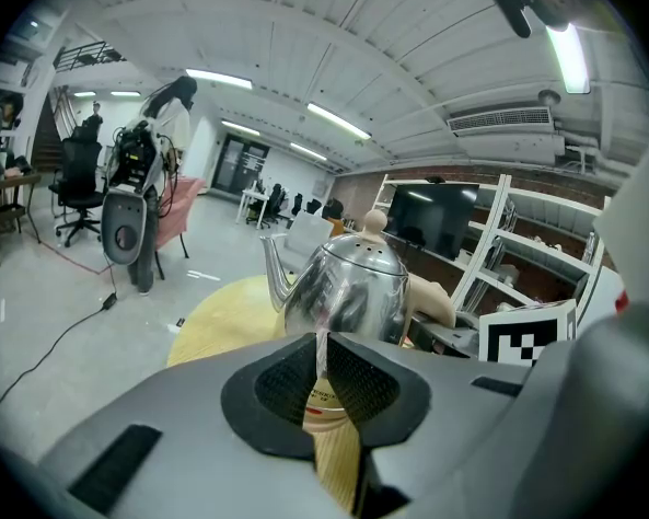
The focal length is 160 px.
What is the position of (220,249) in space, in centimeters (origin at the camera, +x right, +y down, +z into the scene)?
(-139.5, -13.1, 199.3)

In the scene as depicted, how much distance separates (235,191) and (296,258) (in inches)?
169.78

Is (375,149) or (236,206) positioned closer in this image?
(375,149)

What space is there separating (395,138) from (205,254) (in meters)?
3.93

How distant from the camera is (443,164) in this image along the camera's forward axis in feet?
7.46

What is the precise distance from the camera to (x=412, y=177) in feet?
9.67

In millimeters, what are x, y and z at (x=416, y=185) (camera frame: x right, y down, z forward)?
(1141, -903, 1786)

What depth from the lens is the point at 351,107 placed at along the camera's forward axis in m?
2.29

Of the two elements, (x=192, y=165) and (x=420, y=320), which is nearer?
(x=420, y=320)

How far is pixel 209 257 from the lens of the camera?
1.69 m

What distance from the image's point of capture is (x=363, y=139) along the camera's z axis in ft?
9.85

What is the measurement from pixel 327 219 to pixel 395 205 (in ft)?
3.17

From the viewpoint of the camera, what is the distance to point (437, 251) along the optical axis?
141.1 centimetres

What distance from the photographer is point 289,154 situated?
14.839 feet

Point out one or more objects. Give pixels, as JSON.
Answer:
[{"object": "small beige lid knob", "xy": [375, 221]}]

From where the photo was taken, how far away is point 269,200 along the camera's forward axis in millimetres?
3977

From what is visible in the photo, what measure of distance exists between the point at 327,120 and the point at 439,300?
4.10 meters

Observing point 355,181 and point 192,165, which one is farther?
point 355,181
